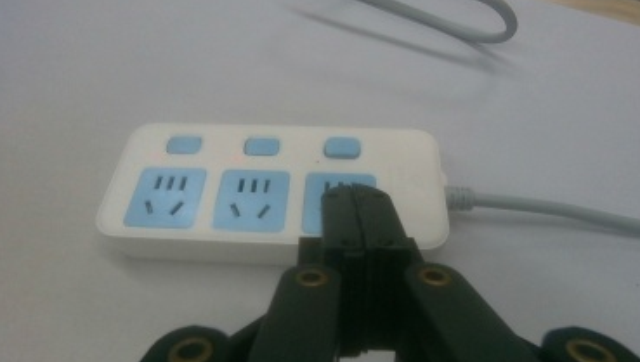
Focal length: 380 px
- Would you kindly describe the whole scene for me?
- A white power strip with light blue sockets and buttons lies on a pale surface, with a grey cable coming out of its right end. A dark gripper reaches in from the bottom of the photo and covers part of the strip. Another stretch of grey cable curves across the top.
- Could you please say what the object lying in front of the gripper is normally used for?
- Supplying electricity to several plugged-in devices
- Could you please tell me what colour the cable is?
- Grey
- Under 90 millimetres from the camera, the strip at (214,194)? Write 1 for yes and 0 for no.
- 0
